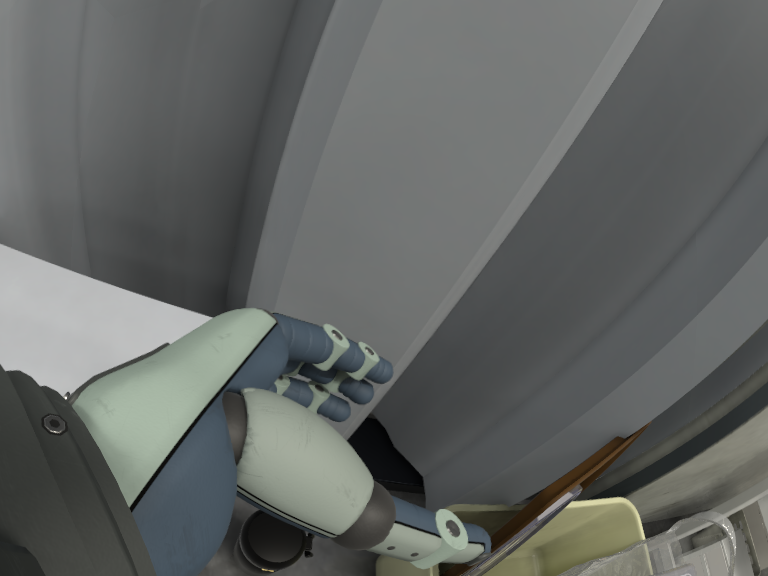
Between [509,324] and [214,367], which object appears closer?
[214,367]

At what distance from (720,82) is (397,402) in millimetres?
622

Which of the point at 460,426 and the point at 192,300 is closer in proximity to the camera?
the point at 192,300

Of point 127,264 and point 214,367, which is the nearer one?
point 214,367

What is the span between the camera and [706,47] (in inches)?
8.99

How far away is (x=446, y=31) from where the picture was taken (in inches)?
6.48

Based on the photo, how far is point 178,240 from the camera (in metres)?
0.398

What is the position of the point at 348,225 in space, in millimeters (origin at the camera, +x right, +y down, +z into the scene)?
(-22, -39, 247)

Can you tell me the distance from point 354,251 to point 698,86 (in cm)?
34.2

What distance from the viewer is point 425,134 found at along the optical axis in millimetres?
204

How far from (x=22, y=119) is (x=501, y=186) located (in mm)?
381

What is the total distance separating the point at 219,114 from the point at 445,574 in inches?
20.36

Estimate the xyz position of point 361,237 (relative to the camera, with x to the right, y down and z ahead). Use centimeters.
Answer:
(-1.4, -3.2, 25.4)

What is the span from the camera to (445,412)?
567 millimetres

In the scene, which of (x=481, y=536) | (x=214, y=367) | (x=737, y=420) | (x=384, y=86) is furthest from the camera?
(x=737, y=420)

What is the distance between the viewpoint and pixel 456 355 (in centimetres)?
53.3

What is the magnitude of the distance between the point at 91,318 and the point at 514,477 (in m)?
0.478

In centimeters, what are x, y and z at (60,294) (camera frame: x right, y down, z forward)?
(-24.3, 0.5, 23.1)

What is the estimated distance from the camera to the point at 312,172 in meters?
0.222

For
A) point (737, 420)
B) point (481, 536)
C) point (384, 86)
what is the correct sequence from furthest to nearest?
point (737, 420), point (384, 86), point (481, 536)

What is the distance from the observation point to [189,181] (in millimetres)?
352

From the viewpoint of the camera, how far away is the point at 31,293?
0.713ft

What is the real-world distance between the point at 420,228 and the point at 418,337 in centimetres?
11.3
